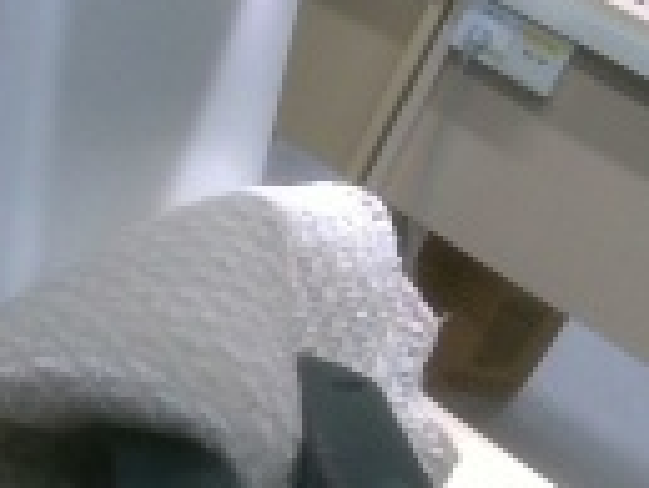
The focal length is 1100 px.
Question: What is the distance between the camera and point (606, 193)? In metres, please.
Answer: 1.721 metres

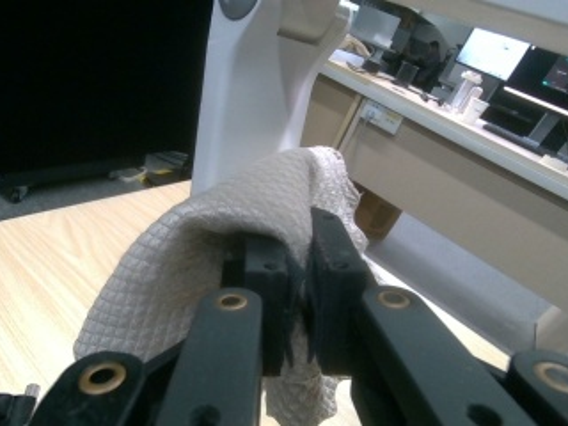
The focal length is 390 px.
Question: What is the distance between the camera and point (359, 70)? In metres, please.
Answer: 1.780 metres

